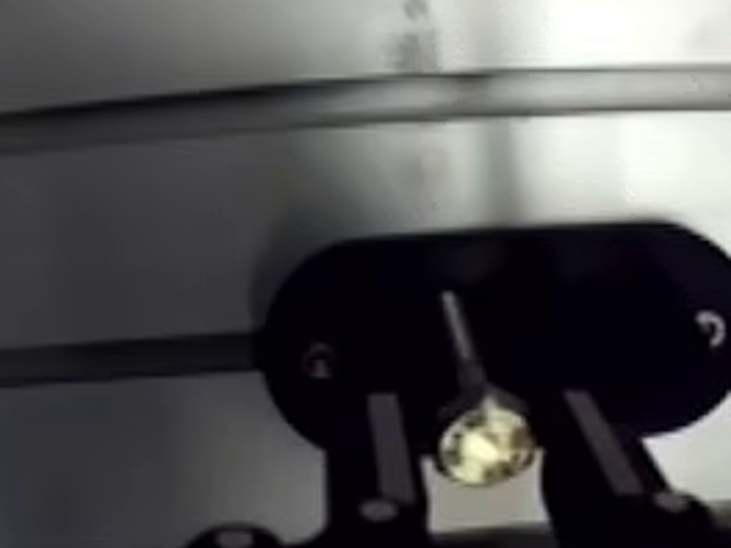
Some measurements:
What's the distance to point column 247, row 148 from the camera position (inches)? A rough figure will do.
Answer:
Approximately 8in
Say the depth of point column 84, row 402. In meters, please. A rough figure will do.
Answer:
Approximately 0.22m
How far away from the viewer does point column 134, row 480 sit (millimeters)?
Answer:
Approximately 225mm
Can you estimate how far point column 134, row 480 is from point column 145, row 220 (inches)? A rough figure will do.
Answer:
Approximately 2in
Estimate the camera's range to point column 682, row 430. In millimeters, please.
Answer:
Approximately 231mm
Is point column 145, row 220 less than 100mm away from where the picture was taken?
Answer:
No
